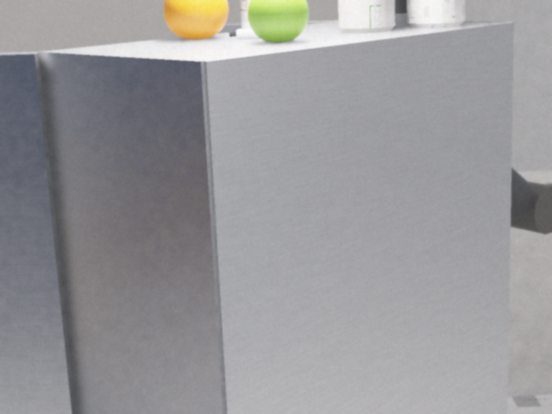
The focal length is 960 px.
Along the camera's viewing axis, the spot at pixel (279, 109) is 89.8 cm out.
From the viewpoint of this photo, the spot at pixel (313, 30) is 116.5 cm away.
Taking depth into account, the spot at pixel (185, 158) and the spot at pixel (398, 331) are 35.7 cm apart.
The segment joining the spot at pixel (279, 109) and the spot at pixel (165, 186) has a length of 13.0 cm.
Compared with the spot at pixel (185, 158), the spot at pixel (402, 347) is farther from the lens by 21.9 cm.
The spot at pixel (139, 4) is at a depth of 417.7 cm.
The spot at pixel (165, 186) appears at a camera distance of 90.2 cm.
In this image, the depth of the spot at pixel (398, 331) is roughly 108.1 cm.
